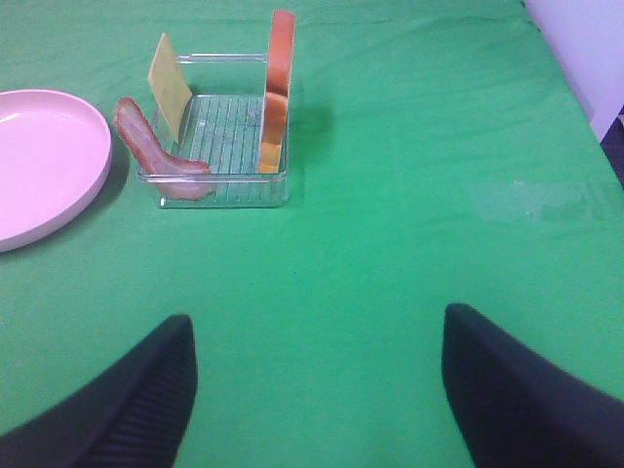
Q1. From the camera, how far is the surface at (6, 290)? Answer in cm.
A1. 40.1 centimetres

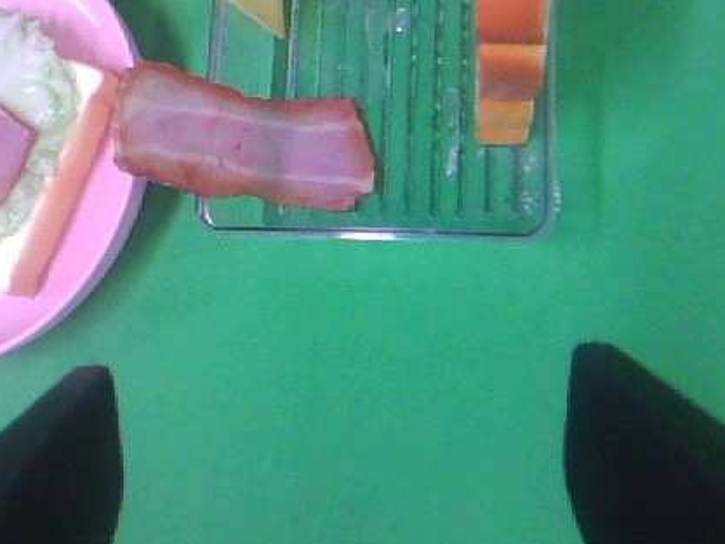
Q2. From the camera, how far is the surface at (73, 358)? Answer in cm.
A2. 39.3 centimetres

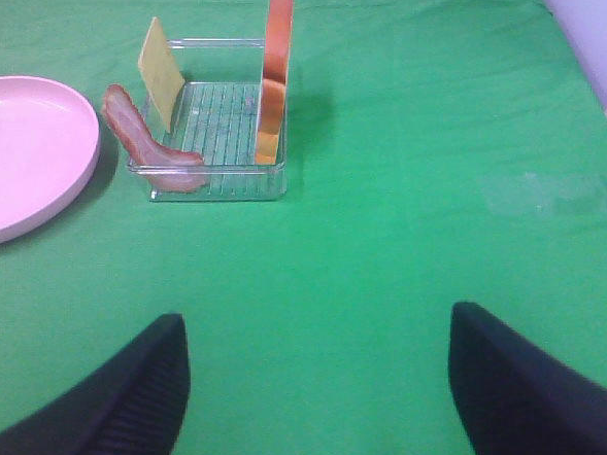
Q3. From the camera, how far is the surface at (427, 168)? Answer in cm.
A3. 48.4 centimetres

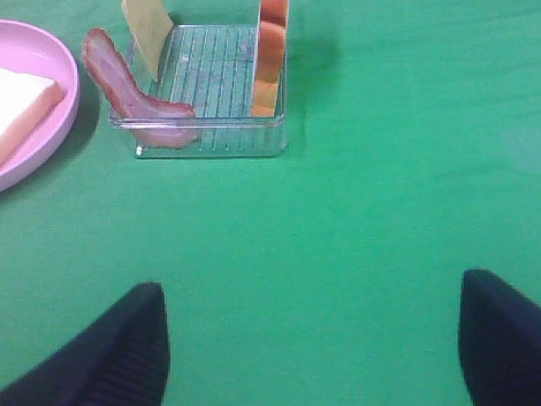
Q4. From the camera, how far is the surface at (289, 133)? Answer in cm.
A4. 47.3 centimetres

